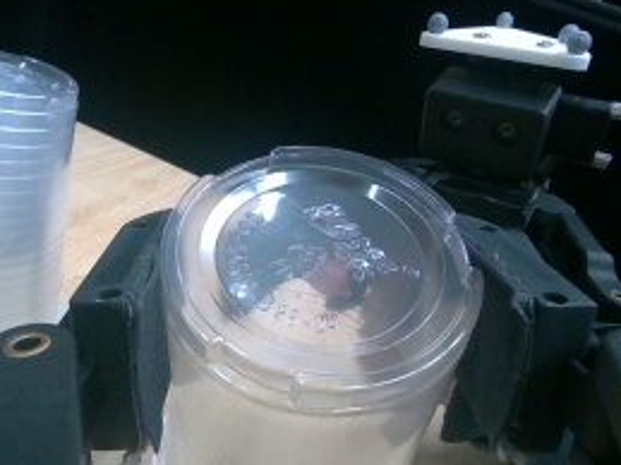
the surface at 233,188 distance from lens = 9.7 centimeters
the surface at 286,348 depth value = 7.7 centimeters
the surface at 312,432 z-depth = 7.9 centimeters
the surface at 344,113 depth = 105.0 centimeters
